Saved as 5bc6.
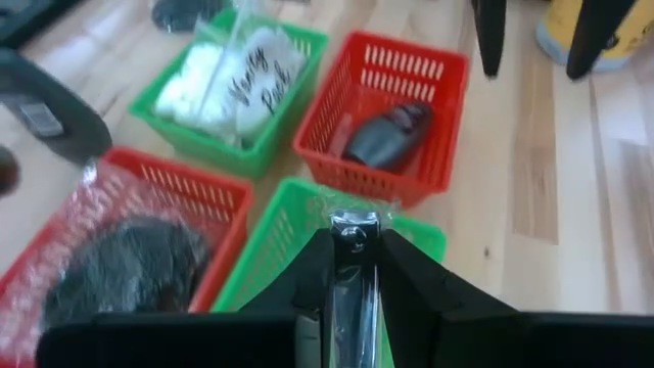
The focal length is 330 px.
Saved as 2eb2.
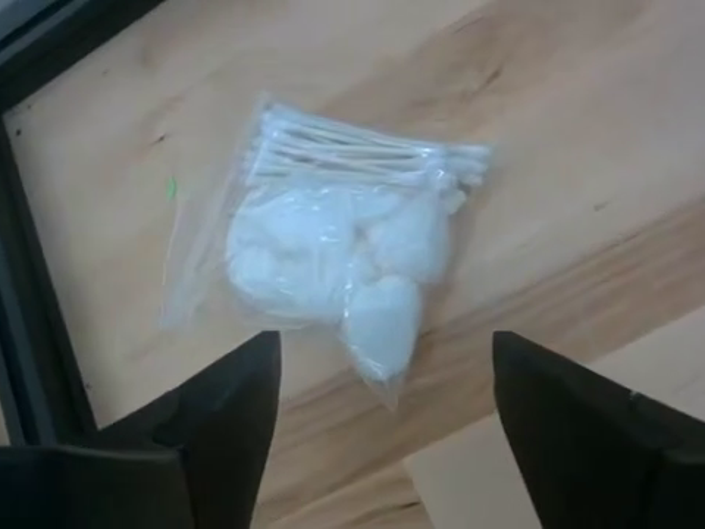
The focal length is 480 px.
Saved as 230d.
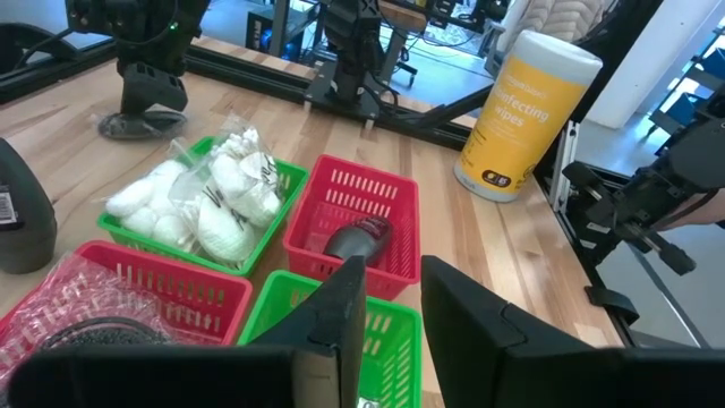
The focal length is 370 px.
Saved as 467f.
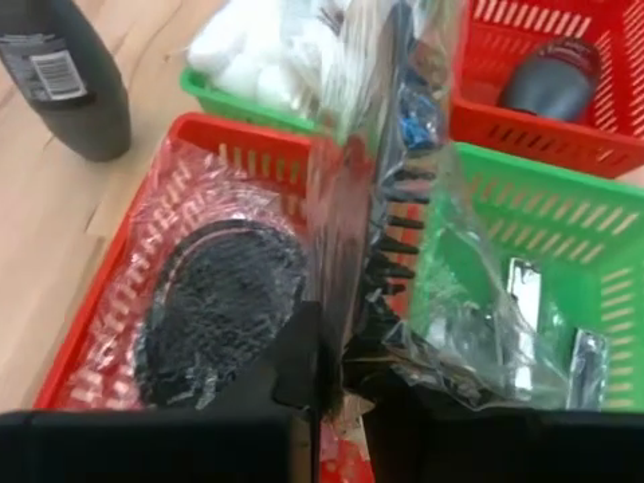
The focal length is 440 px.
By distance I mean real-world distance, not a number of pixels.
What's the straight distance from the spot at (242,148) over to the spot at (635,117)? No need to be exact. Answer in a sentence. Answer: The Euclidean distance from the spot at (242,148) to the spot at (635,117) measures 213 mm.
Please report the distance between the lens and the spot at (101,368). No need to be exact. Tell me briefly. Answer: The spot at (101,368) sits 157 mm from the camera.
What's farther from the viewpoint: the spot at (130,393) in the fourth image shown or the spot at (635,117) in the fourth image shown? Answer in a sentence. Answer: Depth comparison of the spot at (130,393) in the fourth image shown and the spot at (635,117) in the fourth image shown: the farther is the spot at (635,117) in the fourth image shown.
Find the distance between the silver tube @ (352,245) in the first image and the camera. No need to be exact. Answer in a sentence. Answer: Looking through the camera, the silver tube @ (352,245) in the first image is about 95 mm away.
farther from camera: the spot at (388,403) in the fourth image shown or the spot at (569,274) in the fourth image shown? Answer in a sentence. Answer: Comparing how far the spot at (388,403) in the fourth image shown and the spot at (569,274) in the fourth image shown are from the camera, the farther is the spot at (569,274) in the fourth image shown.
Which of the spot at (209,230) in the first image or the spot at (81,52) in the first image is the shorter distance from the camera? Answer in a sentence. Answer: Looking at the spot at (209,230) in the first image and the spot at (81,52) in the first image, what sits nearer the lens is the spot at (209,230) in the first image.
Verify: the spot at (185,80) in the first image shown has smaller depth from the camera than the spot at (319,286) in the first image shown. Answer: no
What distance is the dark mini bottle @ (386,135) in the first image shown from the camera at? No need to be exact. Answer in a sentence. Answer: The distance from the camera to the dark mini bottle @ (386,135) in the first image shown is 264 mm.
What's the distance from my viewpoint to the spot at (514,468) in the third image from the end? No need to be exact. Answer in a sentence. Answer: The distance from the camera to the spot at (514,468) in the third image from the end is 150 mm.
